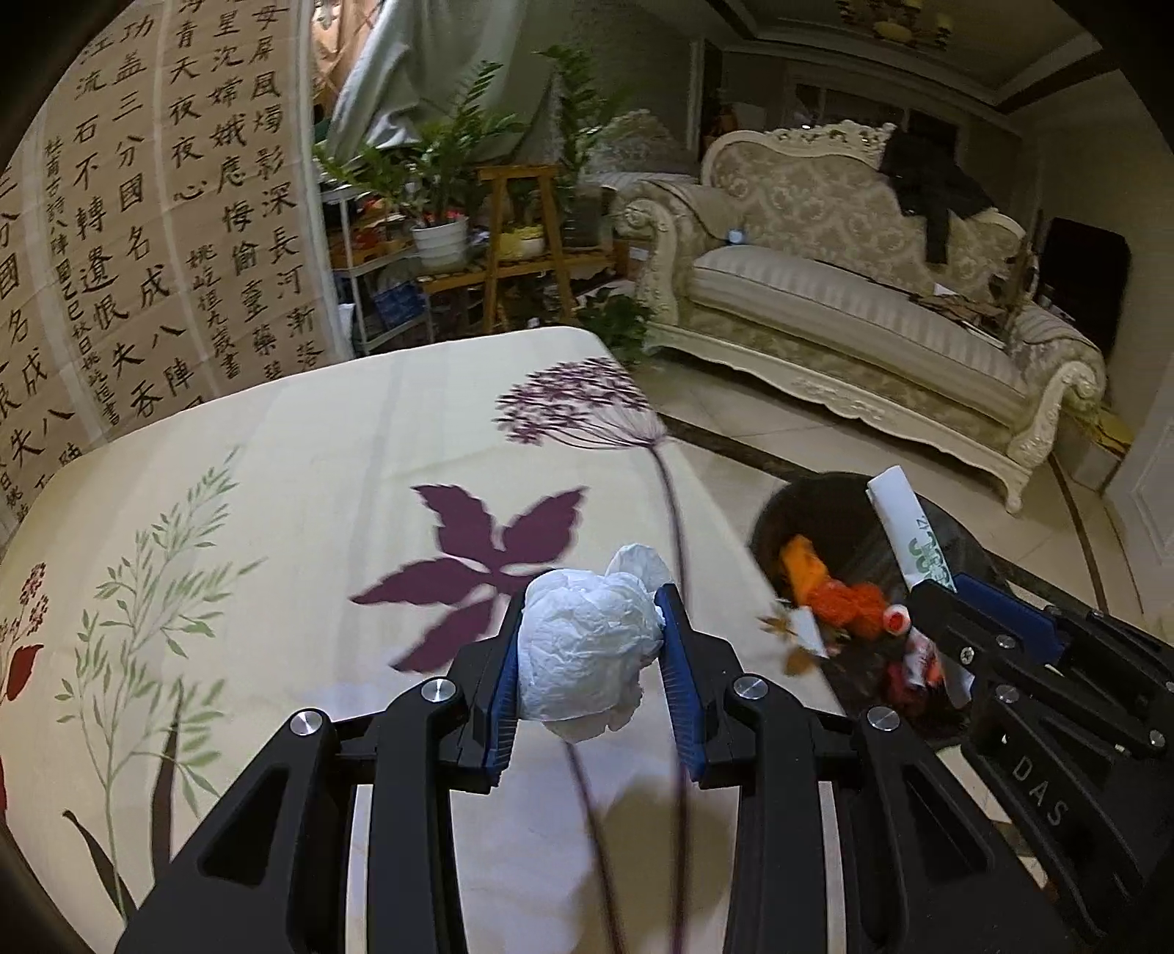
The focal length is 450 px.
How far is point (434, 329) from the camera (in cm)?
142.5
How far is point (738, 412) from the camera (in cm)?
148.3
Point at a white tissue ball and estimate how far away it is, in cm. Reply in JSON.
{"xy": [588, 634], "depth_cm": 9.1}
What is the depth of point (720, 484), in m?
1.22
